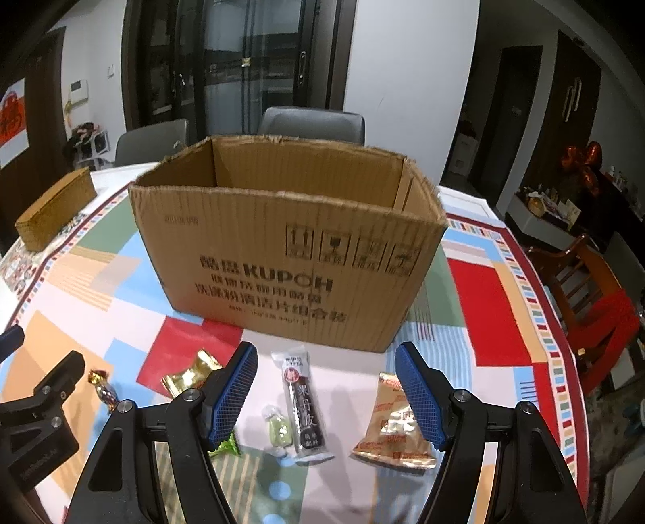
depth from camera for the point at (268,73)
Measure in centimetres.
That's 100.6 centimetres.
depth from camera for the point at (384,240)
Measure in centimetres.
That's 13.9 centimetres.
depth from camera for the point at (267,360)
Measure in centimetres.
That's 22.1 centimetres.
depth from camera for the point at (405,142)
Measure in centimetres.
That's 110.9 centimetres.
depth from camera for the point at (213,409)
Measure in centimetres.
That's 6.7 centimetres.
